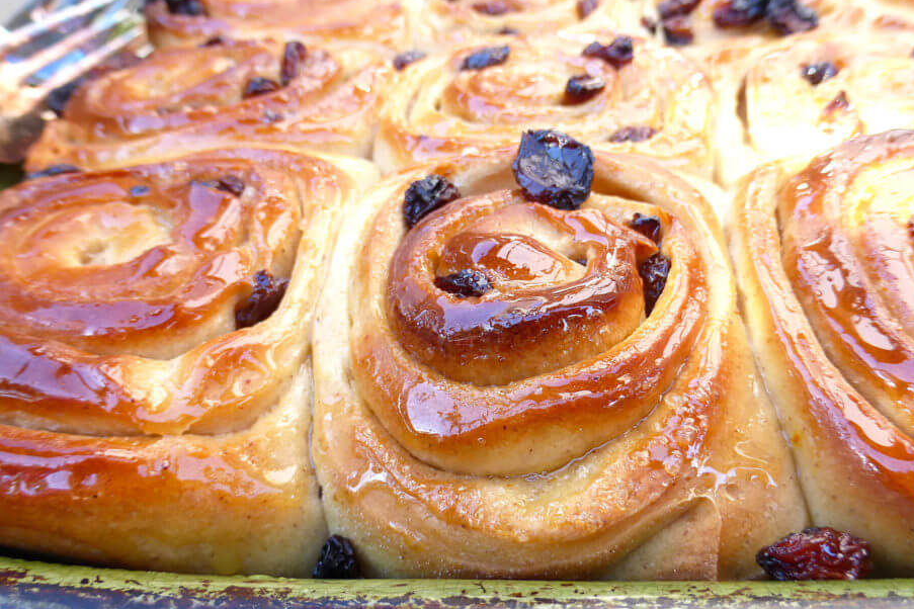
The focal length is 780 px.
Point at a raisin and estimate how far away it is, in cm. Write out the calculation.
Position in the image: (817, 556)
Opposite edges: (756, 557), (869, 555)
Size in the image = sqrt((869 - 756)^2 + (557 - 555)^2) = 113 px
Physical size: about 1.5 cm
Distance = focal length * physical size / size in the image = 780 * 1.5 / 113 = 10.4 cm
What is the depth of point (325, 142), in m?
0.163
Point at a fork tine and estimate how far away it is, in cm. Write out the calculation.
Position in the image: (83, 52)
Opposite edges: (26, 84), (136, 21)
Size in the image = sqrt((136 - 26)^2 + (84 - 21)^2) = 127 px
Physical size: about 3.4 cm
Distance = focal length * physical size / size in the image = 780 * 3.4 / 127 = 20.9 cm
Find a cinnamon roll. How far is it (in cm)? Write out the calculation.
Position in the image: (542, 375)
Opposite edges: (338, 251), (794, 528)
Size in the image = sqrt((794 - 338)^2 + (528 - 251)^2) = 534 px
Physical size: about 7.5 cm
Distance = focal length * physical size / size in the image = 780 * 7.5 / 534 = 11.0 cm
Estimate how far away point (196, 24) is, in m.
0.210
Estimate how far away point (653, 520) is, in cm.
10.3
